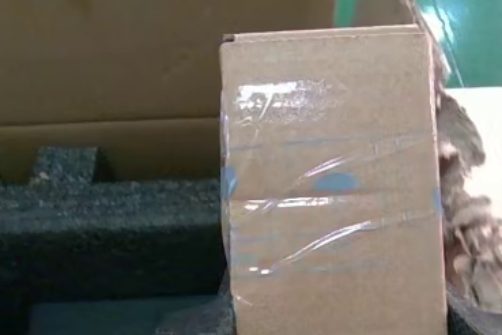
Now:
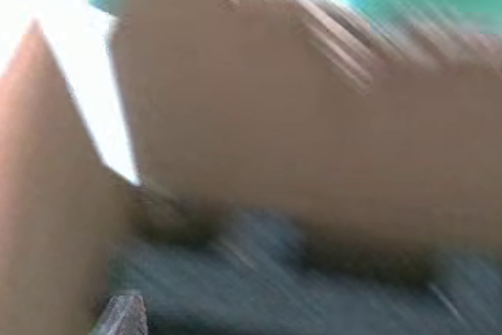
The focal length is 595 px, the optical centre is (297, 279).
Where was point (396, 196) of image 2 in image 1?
[167, 92]
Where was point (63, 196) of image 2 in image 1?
out of view
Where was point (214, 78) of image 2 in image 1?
out of view
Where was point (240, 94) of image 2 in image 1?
out of view
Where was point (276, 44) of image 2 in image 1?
out of view
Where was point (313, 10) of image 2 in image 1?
out of view
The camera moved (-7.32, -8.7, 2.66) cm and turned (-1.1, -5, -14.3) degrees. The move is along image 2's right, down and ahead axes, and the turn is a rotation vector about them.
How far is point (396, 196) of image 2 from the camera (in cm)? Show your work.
In image 1: (167, 92)
Lens distortion: small
Corrected for the turn = (167, 92) rotated by (1.1, 5, 14.3) degrees = (270, 62)
Disparity in y = 62 - 196 = -134 px
Pixels from centre = 62 - 279 = -217 px
Depth = (focal length * move down - pixels from centre * move ahead) / disparity = (595 * (-8.7) - (-217) * 2.66) / (-134) = (-5176.5 - (-577.22)) / (-134) = -4599.28 / (-134) = 34.3 cm
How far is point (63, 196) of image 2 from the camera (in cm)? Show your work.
In image 1: out of view, so can't triangulate
Depth by eye ~ 28.0 cm
